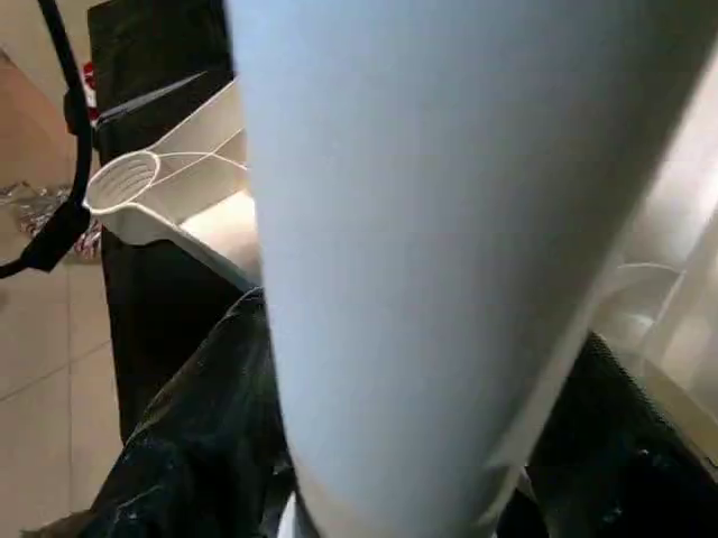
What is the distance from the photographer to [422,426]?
0.060 metres

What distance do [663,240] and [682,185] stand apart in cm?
3.2

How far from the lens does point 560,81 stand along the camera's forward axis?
37 mm

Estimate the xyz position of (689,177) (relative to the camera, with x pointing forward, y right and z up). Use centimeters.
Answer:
(18.4, 13.9, 4.0)

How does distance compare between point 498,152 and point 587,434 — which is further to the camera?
point 587,434

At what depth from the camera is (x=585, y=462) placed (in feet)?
0.203

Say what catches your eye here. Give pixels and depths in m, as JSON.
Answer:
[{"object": "leg", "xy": [449, 223], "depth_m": 0.045}]

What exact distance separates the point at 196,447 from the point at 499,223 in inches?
1.83

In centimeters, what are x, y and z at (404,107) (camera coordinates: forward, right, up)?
(4.0, 0.4, 1.5)

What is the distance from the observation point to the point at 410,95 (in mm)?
39

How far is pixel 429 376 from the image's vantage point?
5.5 cm

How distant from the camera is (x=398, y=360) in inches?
2.15

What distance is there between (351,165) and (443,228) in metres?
0.011

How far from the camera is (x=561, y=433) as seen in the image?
2.59 inches

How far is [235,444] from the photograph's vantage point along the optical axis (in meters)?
0.060
